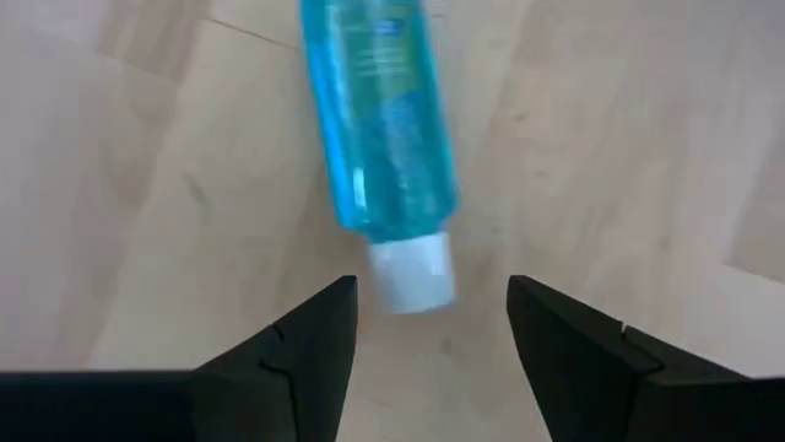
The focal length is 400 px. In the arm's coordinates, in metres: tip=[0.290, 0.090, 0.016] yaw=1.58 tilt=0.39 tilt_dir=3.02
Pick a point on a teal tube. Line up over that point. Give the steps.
Teal tube: at (378, 117)
Spot straight below the gripper: (431, 290)
Gap right in the picture: about -0.016 m
Gap up in the picture: about 0.043 m
Picture right, in the arm's axes = (cos(yaw), sin(yaw)) = (cos(1.58), sin(1.58)) = (-0.009, 1.000)
Picture up, in the arm's axes = (-sin(yaw), cos(yaw)) = (-1.000, -0.009)
Move = gap right * picture right + gap up * picture up = -0.016 * (-0.009, 1.000) + 0.043 * (-1.000, -0.009) = (-0.043, -0.016) m
Target = tip + move = (0.290, 0.090) + (-0.043, -0.016) = (0.247, 0.074) m
Distance to move = sqrt((-0.043)^2 + (-0.016)^2) = 0.046 m
Lined up before the move (within 0.02 m)? 0.046 >= 0.02, so no
